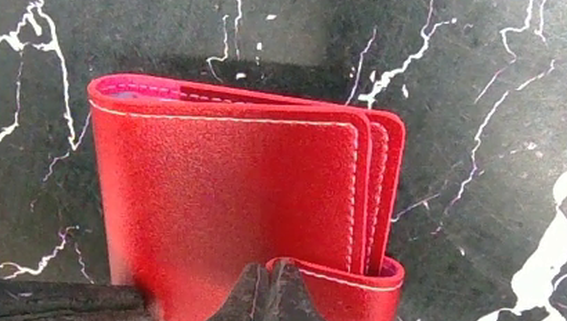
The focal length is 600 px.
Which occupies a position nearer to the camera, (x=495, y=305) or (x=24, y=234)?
(x=495, y=305)

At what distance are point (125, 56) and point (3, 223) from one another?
0.245 feet

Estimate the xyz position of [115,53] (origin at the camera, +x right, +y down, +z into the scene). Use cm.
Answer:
(-4.4, -2.8, 16.0)

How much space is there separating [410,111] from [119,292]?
93mm

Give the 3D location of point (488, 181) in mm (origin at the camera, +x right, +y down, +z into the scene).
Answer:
(52, 6, 149)

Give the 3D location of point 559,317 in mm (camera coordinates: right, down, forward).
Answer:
(76, 43, 159)

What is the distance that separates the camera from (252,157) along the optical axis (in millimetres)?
147

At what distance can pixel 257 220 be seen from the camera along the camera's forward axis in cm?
15.3

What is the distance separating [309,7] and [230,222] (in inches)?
2.22

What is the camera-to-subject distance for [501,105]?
142mm

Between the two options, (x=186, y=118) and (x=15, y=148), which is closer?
(x=186, y=118)

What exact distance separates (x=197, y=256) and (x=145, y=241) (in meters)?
0.015

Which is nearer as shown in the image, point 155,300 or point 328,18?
point 328,18

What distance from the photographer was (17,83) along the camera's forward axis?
0.171 meters

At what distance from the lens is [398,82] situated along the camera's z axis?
14.5 cm

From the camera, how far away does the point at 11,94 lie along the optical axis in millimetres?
172

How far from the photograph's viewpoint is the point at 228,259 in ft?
0.521

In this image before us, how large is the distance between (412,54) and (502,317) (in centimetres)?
7.8

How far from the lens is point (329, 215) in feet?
0.483

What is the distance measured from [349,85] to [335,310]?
58 millimetres

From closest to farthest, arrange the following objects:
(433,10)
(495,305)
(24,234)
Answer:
1. (433,10)
2. (495,305)
3. (24,234)

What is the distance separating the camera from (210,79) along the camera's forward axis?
0.156 metres

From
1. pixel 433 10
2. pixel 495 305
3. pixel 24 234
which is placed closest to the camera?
pixel 433 10
